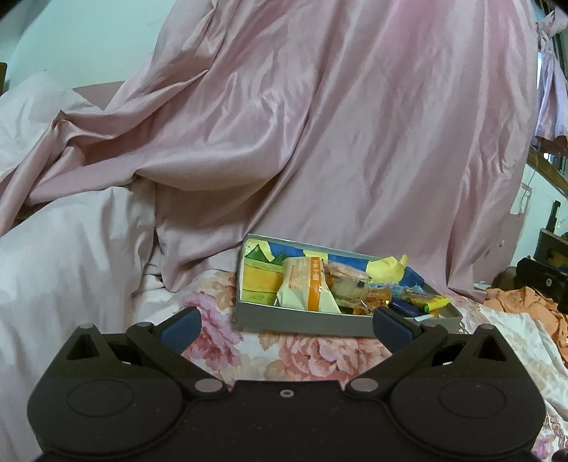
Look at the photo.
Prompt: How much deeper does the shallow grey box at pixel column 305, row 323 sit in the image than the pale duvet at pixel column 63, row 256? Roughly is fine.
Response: 0.13 metres

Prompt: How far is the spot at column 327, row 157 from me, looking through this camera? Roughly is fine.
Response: 0.57 metres

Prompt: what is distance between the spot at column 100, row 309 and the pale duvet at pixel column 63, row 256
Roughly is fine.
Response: 0.06 metres

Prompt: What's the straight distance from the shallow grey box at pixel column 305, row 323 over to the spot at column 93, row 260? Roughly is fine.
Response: 0.24 metres

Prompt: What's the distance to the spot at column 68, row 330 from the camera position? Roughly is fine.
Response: 0.15 metres

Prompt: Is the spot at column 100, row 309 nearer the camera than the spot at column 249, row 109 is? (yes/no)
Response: yes

